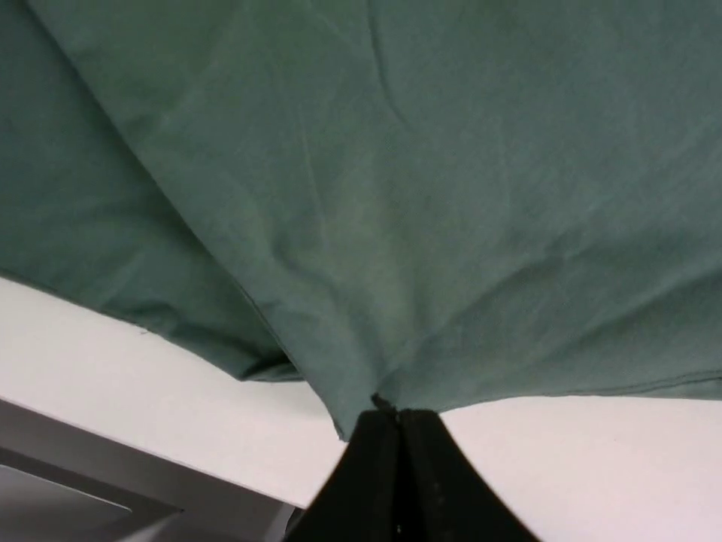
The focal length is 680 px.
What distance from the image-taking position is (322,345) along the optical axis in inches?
9.87

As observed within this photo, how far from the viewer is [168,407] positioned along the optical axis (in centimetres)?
26.6

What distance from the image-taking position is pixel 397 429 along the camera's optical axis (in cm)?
10.5

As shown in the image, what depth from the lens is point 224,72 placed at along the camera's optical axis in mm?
234

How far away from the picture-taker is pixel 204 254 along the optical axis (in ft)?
0.814

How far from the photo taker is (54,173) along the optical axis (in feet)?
0.819

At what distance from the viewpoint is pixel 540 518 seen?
0.842ft

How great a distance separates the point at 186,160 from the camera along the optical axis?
24.2 centimetres

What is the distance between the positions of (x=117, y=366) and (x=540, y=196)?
0.170m

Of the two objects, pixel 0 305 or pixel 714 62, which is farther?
pixel 0 305

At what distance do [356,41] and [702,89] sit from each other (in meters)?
0.112

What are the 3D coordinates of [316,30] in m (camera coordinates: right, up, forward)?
(-0.015, 0.079, 0.227)

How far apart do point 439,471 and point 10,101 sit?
0.730ft

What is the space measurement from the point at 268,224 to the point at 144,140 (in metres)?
0.052

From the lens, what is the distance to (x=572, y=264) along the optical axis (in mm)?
233

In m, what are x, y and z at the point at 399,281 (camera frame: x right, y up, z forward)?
(0.014, -0.004, 0.242)

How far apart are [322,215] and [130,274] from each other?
0.075 metres

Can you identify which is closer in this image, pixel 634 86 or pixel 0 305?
pixel 634 86

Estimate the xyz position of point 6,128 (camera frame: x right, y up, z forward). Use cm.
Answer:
(-12.6, 5.1, 24.8)

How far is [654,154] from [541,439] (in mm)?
108
